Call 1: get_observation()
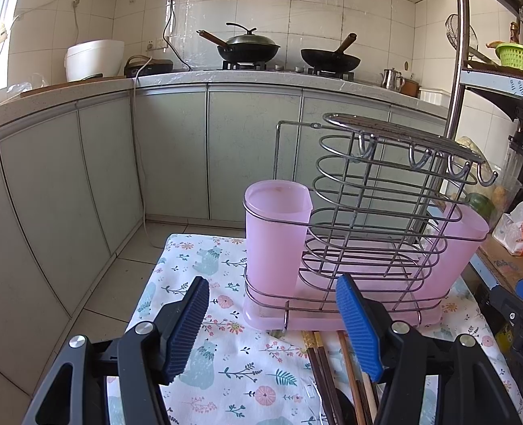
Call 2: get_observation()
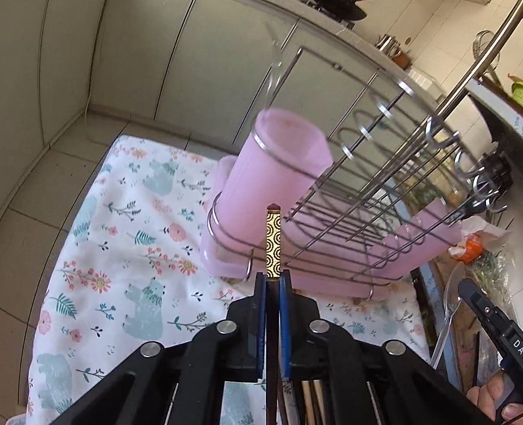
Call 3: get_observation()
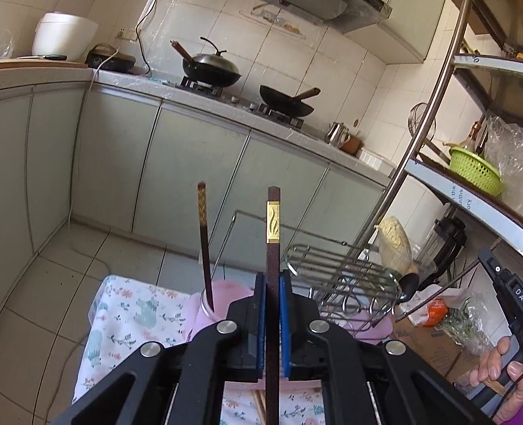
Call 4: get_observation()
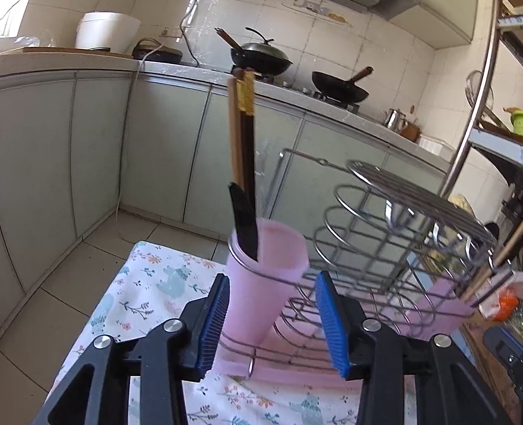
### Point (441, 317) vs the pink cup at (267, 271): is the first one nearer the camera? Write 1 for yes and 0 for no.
0

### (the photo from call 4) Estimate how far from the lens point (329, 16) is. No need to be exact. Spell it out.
One thousand one hundred twenty-five millimetres

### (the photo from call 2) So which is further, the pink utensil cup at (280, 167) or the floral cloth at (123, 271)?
The floral cloth

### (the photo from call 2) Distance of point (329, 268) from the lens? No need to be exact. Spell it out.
Two hundred eighty-two millimetres

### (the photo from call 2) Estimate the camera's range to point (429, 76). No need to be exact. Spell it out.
Eight hundred thirty-six millimetres

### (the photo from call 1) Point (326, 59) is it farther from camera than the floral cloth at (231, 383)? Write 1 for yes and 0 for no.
1

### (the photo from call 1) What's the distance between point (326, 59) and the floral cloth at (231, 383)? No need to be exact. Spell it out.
One thousand two hundred fifty-five millimetres

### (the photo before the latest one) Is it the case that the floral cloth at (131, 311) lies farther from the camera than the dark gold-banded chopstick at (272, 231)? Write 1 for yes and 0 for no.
1

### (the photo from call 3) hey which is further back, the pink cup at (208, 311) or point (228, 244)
Point (228, 244)

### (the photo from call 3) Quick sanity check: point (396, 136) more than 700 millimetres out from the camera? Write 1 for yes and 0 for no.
1

